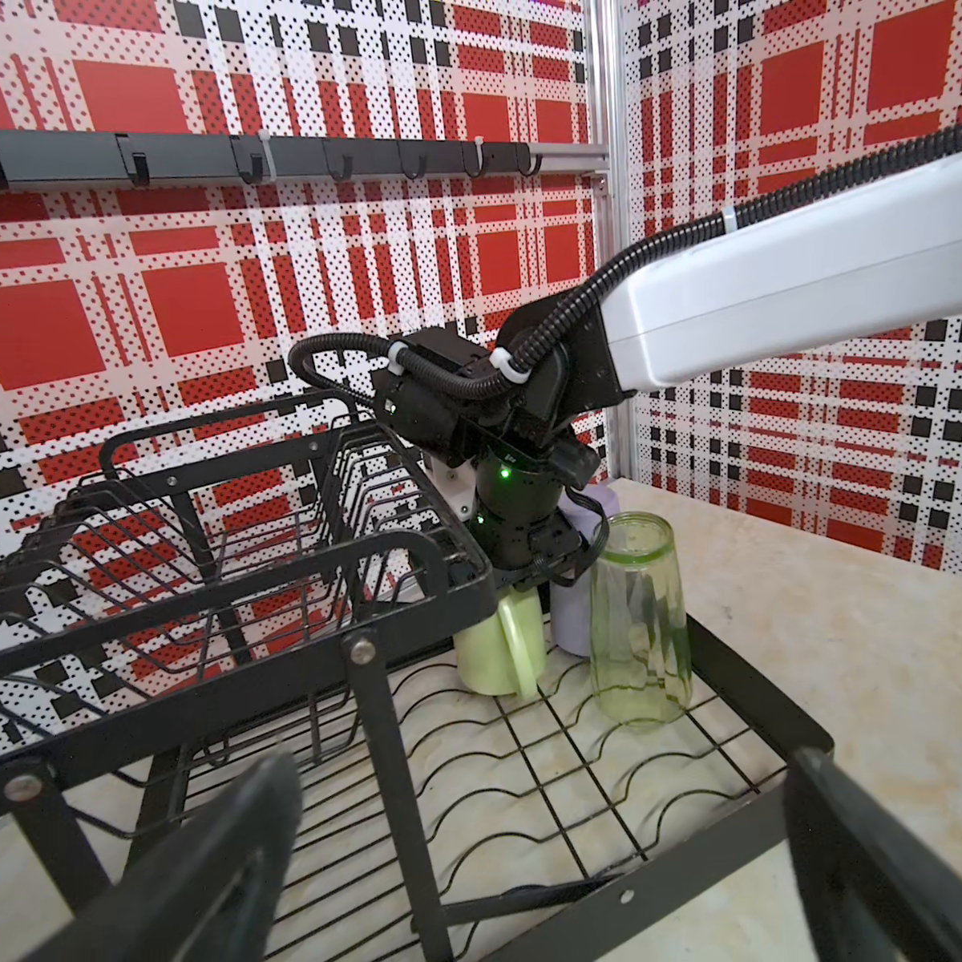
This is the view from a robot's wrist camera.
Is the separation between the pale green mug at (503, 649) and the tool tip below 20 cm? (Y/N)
N
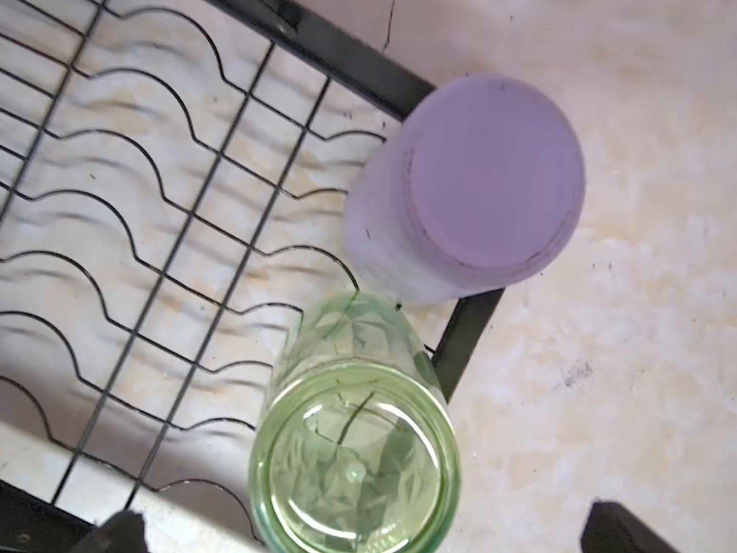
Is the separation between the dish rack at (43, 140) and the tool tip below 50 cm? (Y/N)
Y
